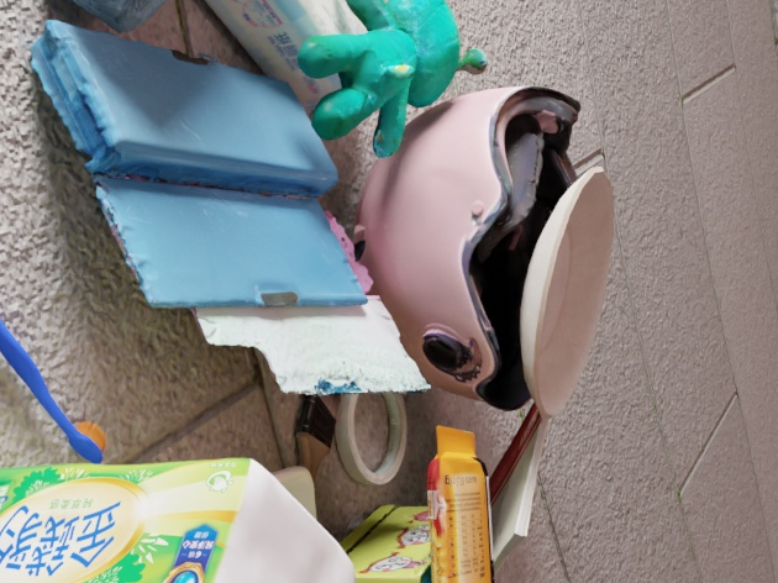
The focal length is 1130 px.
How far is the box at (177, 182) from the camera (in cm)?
68.5
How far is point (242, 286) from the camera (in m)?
0.700
